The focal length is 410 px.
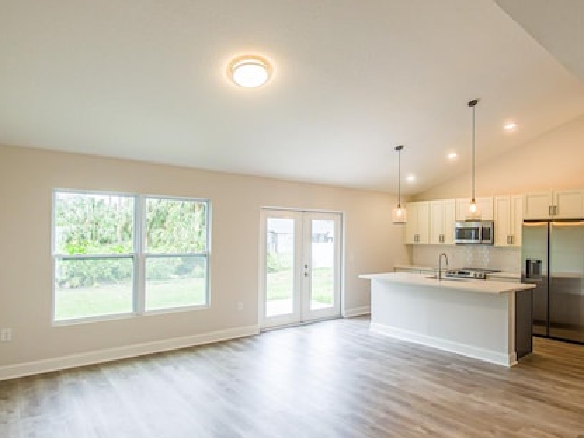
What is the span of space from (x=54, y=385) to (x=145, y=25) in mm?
3475

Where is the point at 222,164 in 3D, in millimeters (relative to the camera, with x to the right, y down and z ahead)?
(-905, -729, 5689)

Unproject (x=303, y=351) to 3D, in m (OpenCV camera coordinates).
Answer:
(0.17, 1.68, 5.13)

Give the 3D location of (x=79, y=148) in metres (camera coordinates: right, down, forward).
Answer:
(-2.30, -0.78, 4.84)

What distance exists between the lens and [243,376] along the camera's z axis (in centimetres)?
430

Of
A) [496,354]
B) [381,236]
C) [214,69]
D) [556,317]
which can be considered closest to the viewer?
[214,69]

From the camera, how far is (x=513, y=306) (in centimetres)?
440

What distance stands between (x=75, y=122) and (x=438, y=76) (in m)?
3.63

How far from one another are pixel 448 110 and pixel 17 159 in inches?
189

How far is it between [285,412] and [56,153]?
3.72 meters

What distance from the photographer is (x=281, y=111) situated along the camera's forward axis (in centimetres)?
438

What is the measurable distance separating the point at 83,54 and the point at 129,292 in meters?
2.99

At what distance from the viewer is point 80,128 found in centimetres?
442

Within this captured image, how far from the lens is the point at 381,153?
5.87 meters

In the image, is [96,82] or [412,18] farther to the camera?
[96,82]

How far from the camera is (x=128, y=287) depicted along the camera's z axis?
534 centimetres

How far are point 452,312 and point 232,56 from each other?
385cm

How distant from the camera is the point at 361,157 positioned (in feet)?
19.5

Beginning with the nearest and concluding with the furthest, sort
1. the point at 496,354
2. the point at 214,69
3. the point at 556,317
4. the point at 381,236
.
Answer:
the point at 214,69, the point at 496,354, the point at 556,317, the point at 381,236

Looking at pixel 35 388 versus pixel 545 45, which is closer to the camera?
pixel 545 45

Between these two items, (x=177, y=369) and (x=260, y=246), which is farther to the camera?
(x=260, y=246)

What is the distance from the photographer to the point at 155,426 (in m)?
3.27

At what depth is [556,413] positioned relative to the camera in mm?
3060
